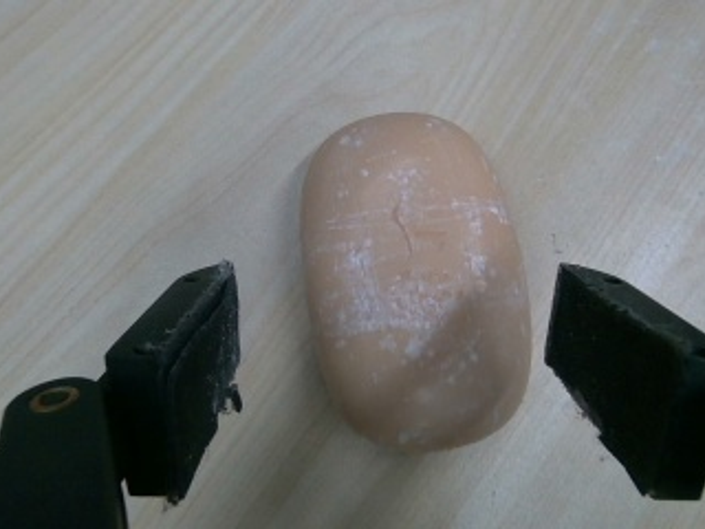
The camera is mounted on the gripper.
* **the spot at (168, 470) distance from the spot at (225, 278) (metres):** 0.035
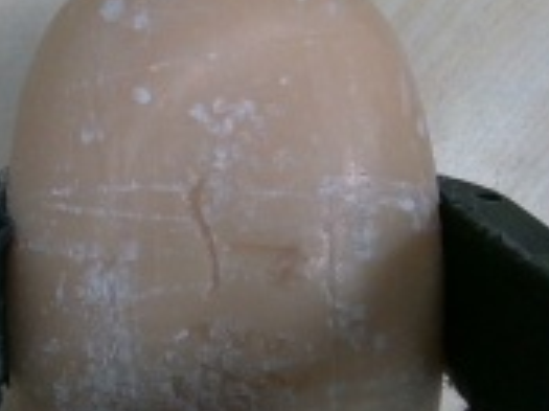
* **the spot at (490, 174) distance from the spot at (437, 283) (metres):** 0.070
